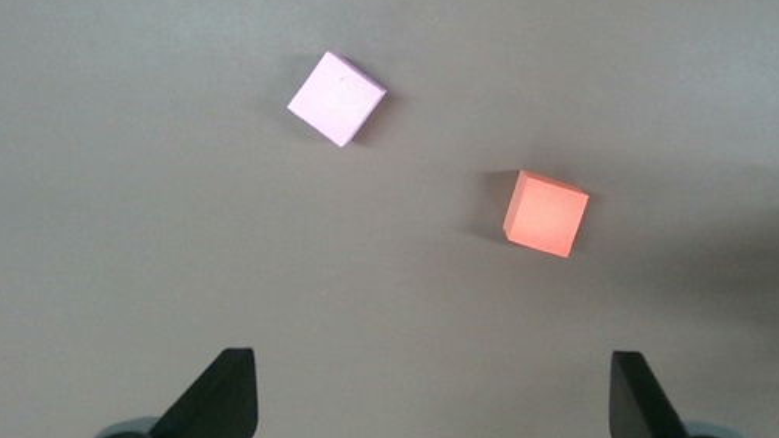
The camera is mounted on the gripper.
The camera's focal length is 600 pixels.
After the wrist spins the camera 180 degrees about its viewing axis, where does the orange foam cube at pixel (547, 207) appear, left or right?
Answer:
Left.
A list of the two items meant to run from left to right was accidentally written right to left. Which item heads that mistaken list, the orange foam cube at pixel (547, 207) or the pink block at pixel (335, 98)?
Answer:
The orange foam cube.
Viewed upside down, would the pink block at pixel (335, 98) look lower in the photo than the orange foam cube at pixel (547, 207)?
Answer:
Yes.
